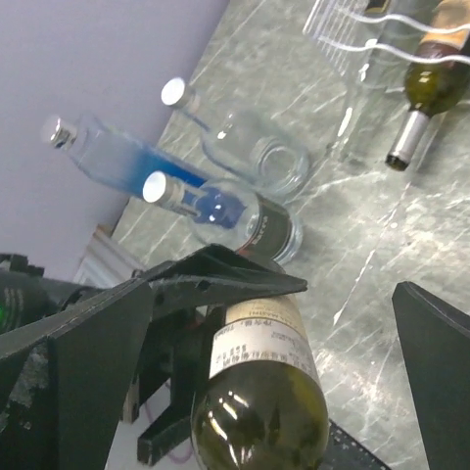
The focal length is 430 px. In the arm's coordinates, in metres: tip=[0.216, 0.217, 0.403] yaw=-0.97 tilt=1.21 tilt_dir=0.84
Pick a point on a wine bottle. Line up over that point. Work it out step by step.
Wine bottle: pixel (258, 413)
Spot straight below the gripper: (468, 330)
Error right in the image ≈ -0.042 m
Error up in the image ≈ -0.050 m
Image right, in the arm's axes = (cos(yaw), sin(yaw)) = (cos(-0.97), sin(-0.97)) = (0.565, -0.825)
Image up, in the arm's axes = (-sin(yaw), cos(yaw)) = (0.825, 0.565)
Move = error right * image right + error up * image up = -0.042 * (0.565, -0.825) + (-0.050) * (0.825, 0.565) = (-0.065, 0.006) m
Goal = tip + move = (0.216, 0.217) + (-0.065, 0.006) = (0.151, 0.223) m
Distance to move = sqrt((-0.065)^2 + 0.006^2) = 0.065 m
Already lined up (within 0.02 m)? 0.065 >= 0.02, so no
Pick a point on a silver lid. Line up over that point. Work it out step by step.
Silver lid: pixel (60, 131)
Spot straight below the gripper: (468, 330)
Error right in the image ≈ -0.323 m
Error up in the image ≈ 0.196 m
Image right, in the arm's axes = (cos(yaw), sin(yaw)) = (cos(-0.97), sin(-0.97)) = (0.565, -0.825)
Image up, in the arm's axes = (-sin(yaw), cos(yaw)) = (0.825, 0.565)
Move = error right * image right + error up * image up = -0.323 * (0.565, -0.825) + 0.196 * (0.825, 0.565) = (-0.021, 0.377) m
Goal = tip + move = (0.216, 0.217) + (-0.021, 0.377) = (0.195, 0.594) m
Distance to move = sqrt((-0.021)^2 + 0.377^2) = 0.378 m
Already lined up (within 0.02 m)? 0.378 >= 0.02, so no
